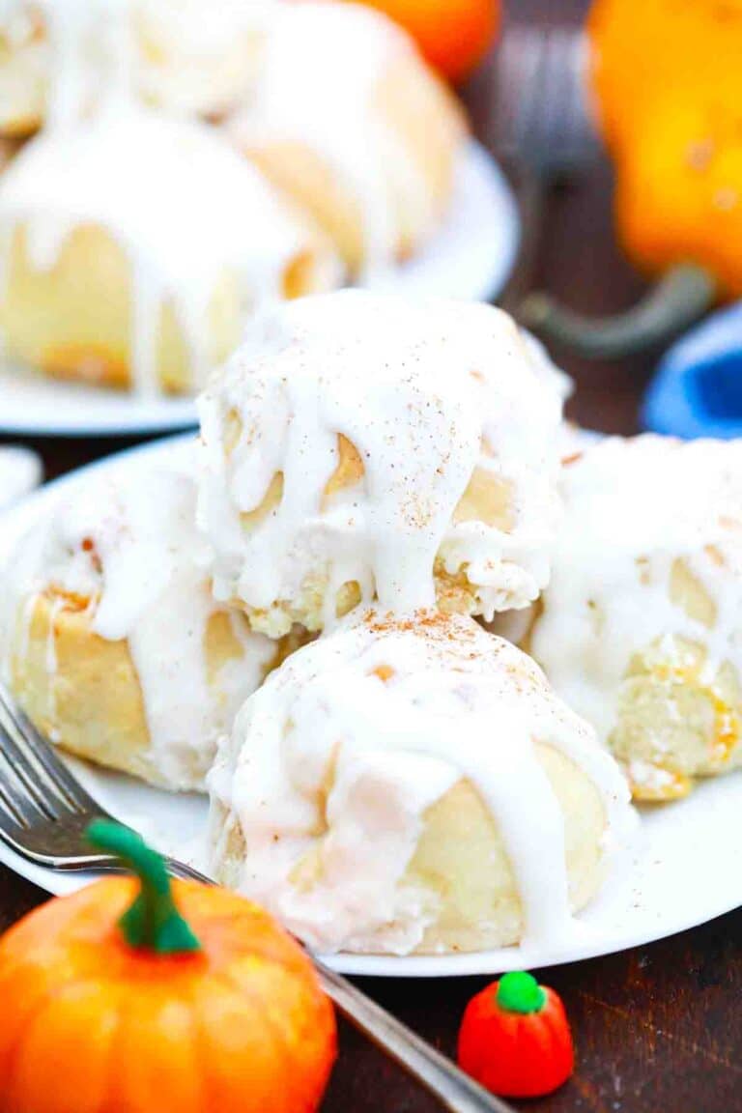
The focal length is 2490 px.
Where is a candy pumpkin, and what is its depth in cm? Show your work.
Position in the image: (516, 1039)
Opposite edges: (499, 981), (535, 1097)
Size in the image = √((535 - 499)² + (1097 - 981)²) = 121 px
Actual size ≈ 2.0 cm
Depth = focal length · actual size / size in the image = 2490 · 2.0 / 121 = 41.2 cm
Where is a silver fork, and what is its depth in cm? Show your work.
Position in the image: (540, 128)
Opposite edges: (515, 313), (549, 28)
Size in the image = √((549 - 515)² + (313 - 28)²) = 287 px
Actual size ≈ 10.2 cm
Depth = focal length · actual size / size in the image = 2490 · 10.2 / 287 = 88.5 cm
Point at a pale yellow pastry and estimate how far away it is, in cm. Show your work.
Position in the image: (416, 795)
Opposite edges: (215, 768), (630, 821)
Size in the image = √((630 - 215)² + (821 - 768)²) = 418 px
Actual size ≈ 7.0 cm
Depth = focal length · actual size / size in the image = 2490 · 7.0 / 418 = 41.7 cm
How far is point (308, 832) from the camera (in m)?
0.422
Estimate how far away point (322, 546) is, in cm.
45.3
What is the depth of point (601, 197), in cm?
83.4
